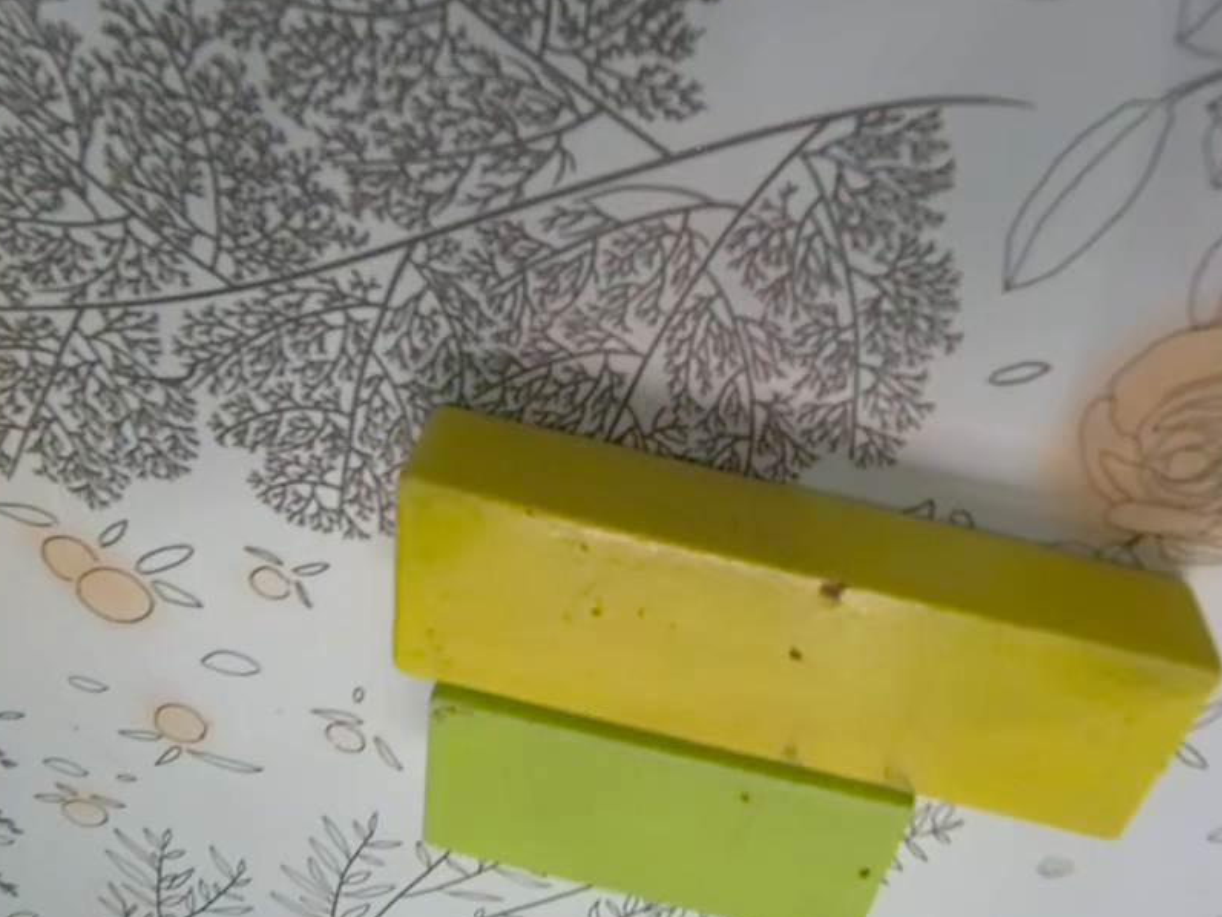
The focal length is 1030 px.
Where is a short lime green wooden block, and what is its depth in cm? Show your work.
Position in the image: (569, 798)
Edge pixels: (429, 764), (885, 873)
Span in pixels = √((885 − 429)² + (873 − 764)²) = 469 px
Real span ≈ 5.9 cm
Depth = focal length × real span / span in pixels = 1030 × 5.9 / 469 = 13.0 cm
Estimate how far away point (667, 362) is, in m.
0.113
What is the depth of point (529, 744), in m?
0.127
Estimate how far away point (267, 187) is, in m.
0.108
